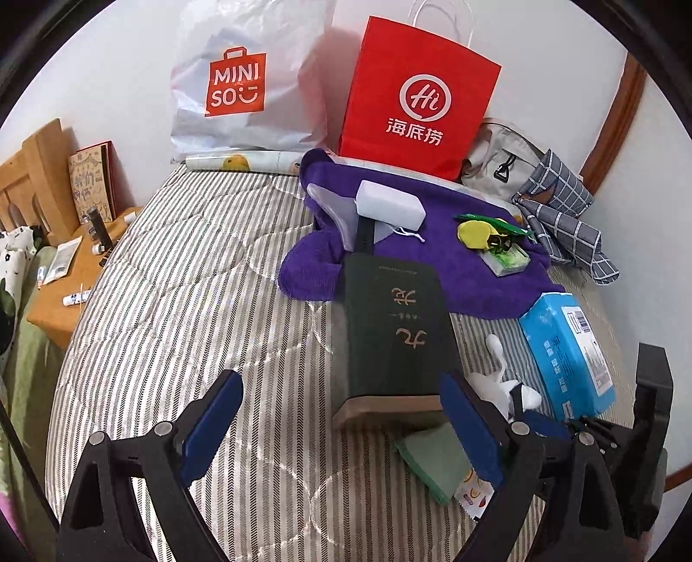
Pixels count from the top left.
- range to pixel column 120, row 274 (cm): 21
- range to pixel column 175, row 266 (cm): 23
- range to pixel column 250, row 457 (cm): 15
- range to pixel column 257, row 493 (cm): 14
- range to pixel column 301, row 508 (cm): 14
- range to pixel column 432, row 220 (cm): 35
